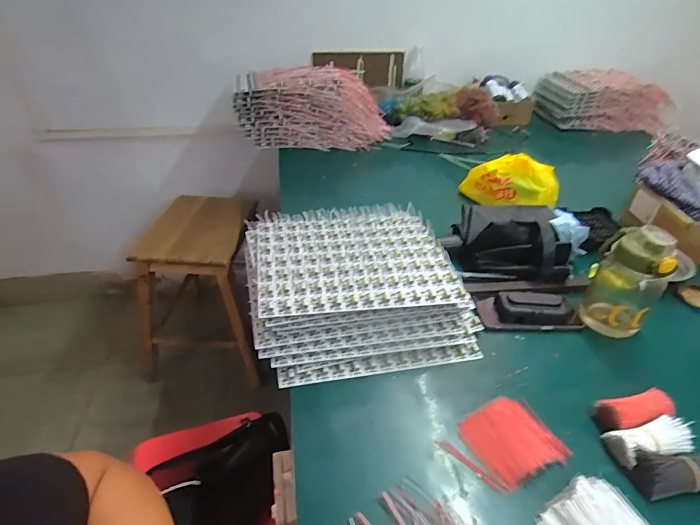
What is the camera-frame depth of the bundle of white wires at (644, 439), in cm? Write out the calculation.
Edge pixels: (605, 448), (693, 422)
Physical span across the view ≈ 10.9 cm
Span in pixels = sqrt((693 - 605)^2 + (448 - 422)^2) = 92 px
Focal length ≈ 410 px
Distance = focal length * physical span / span in pixels = 410 * 10.9 / 92 = 48.6 cm
